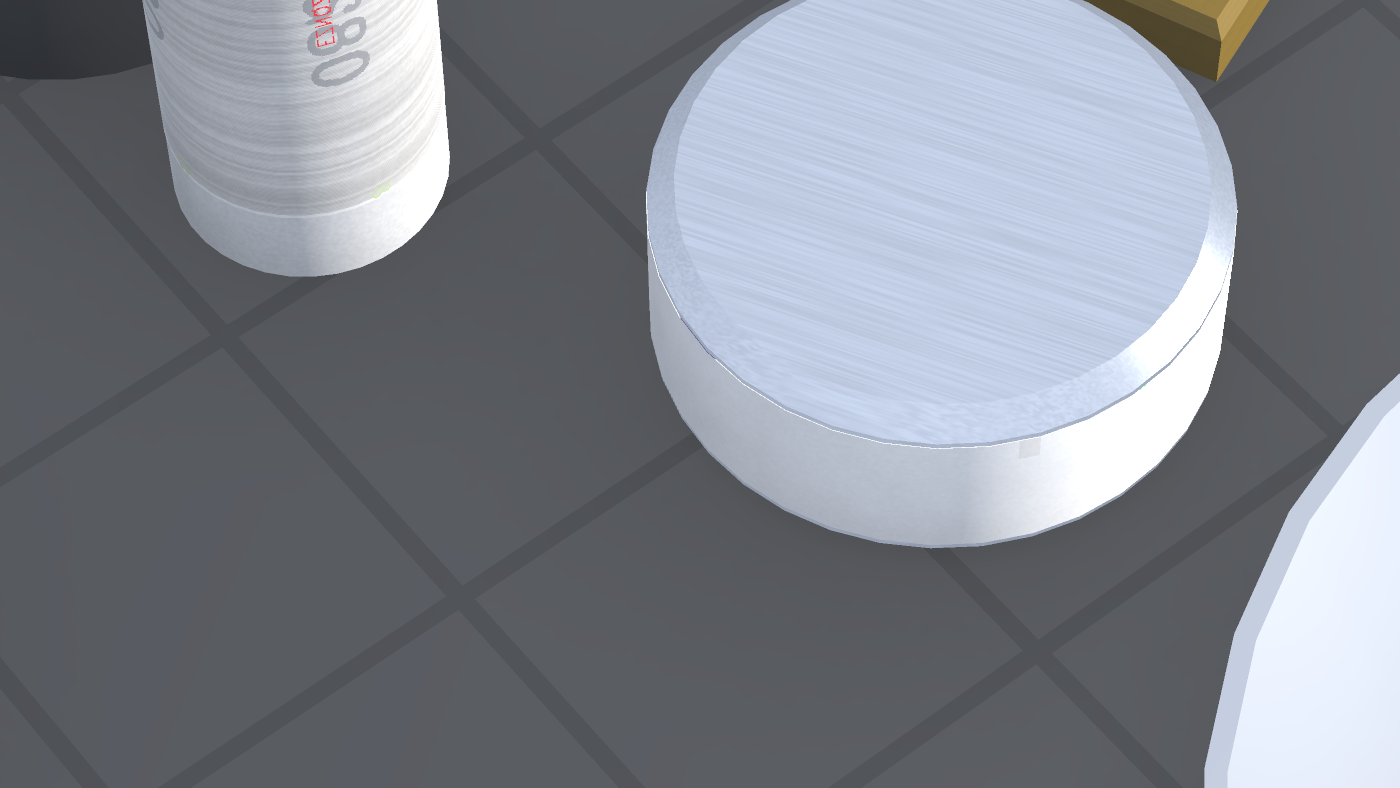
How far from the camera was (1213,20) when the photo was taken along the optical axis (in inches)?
29.06

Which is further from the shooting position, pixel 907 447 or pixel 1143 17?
pixel 1143 17

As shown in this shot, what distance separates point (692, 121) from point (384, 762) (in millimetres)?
103

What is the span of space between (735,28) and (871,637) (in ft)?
0.369

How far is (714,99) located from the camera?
70.4 centimetres

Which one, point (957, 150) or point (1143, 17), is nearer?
point (957, 150)

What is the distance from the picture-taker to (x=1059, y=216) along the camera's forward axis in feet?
2.268

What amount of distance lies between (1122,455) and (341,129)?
12.2 centimetres

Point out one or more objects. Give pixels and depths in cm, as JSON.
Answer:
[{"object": "can", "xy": [939, 262], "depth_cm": 68.7}]

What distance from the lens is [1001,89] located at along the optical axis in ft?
2.310

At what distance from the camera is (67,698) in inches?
27.12

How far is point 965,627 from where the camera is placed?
2.277 ft

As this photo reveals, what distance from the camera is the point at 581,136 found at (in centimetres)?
74.4

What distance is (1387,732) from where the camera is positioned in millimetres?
667

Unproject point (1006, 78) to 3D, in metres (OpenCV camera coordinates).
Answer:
(0.045, -0.046, 0.705)

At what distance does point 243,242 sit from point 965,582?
0.396ft

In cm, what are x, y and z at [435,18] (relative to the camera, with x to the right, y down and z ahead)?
(-3.9, -5.5, 70.9)
